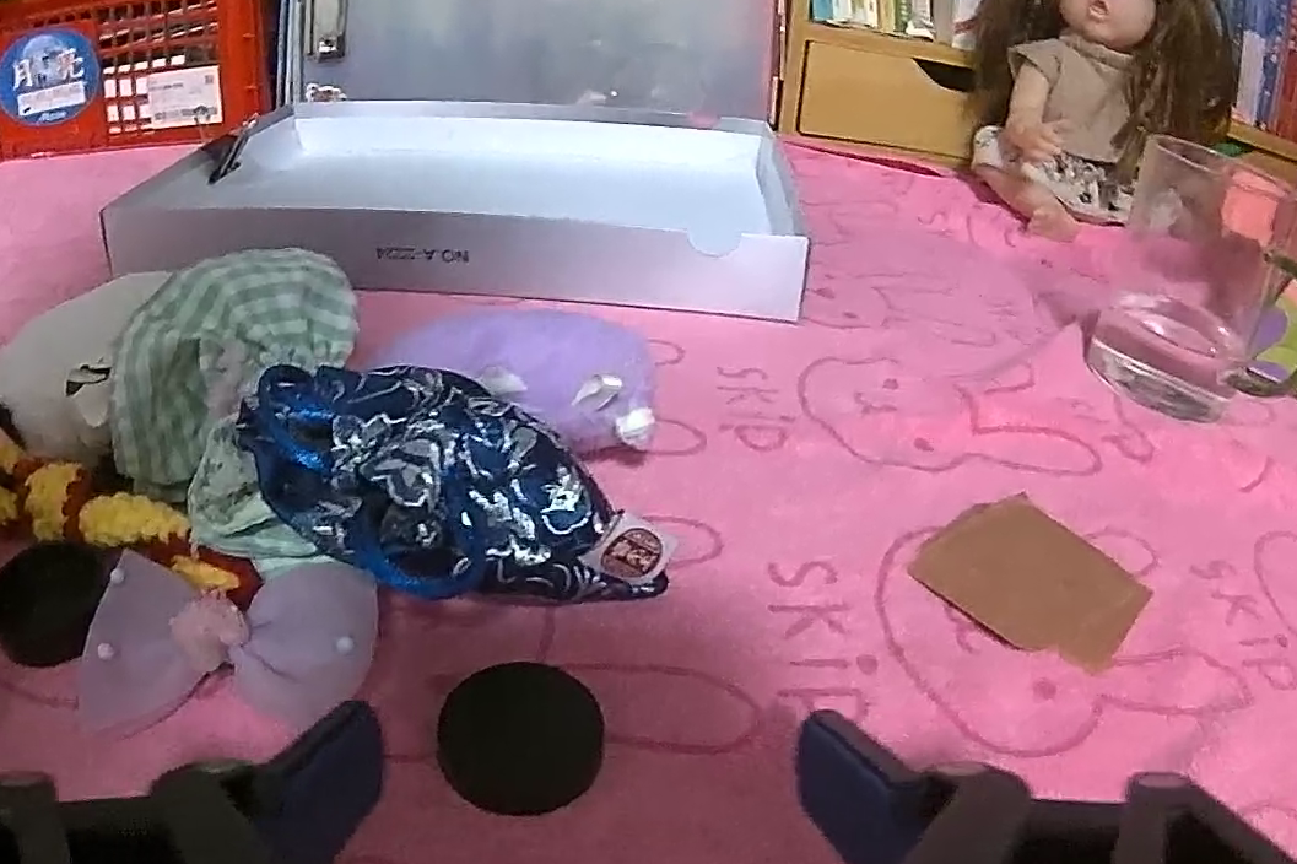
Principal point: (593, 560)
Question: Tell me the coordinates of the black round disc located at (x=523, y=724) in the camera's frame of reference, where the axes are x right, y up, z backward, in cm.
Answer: (-1.5, -4.5, -17.8)

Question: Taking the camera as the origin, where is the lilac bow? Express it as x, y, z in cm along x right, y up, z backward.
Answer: (-6.1, -3.1, -17.8)

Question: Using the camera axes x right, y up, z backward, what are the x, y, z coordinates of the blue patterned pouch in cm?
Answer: (-3.4, 0.4, -16.2)

